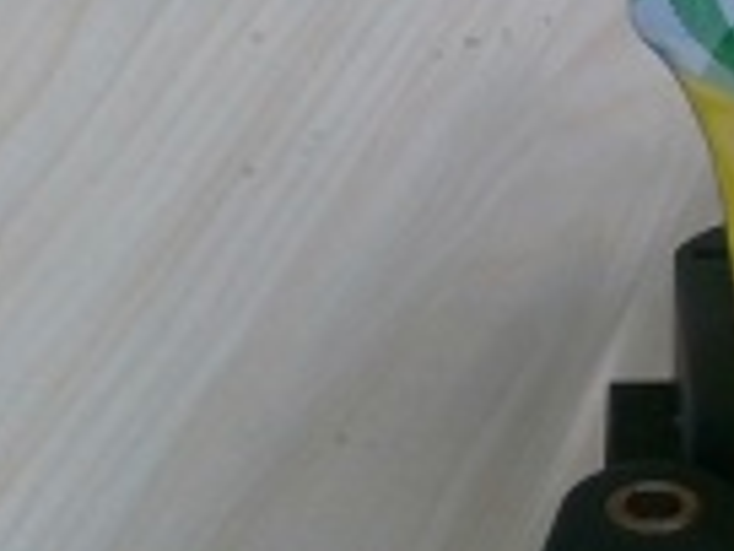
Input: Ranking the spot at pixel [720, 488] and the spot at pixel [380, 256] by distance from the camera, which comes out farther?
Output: the spot at pixel [380, 256]
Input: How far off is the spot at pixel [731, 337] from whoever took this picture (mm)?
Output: 89 millimetres
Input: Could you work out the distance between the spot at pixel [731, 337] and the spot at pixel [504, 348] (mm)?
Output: 192 millimetres
